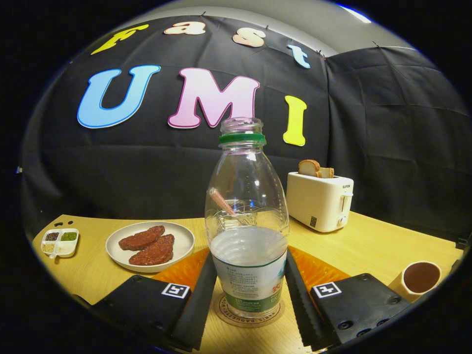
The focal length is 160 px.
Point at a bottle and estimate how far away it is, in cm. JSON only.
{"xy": [246, 202], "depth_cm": 9.6}
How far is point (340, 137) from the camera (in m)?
0.876
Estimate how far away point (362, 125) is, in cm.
77.1
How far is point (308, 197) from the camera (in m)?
0.428
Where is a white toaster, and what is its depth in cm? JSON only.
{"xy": [318, 195], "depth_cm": 39.4}
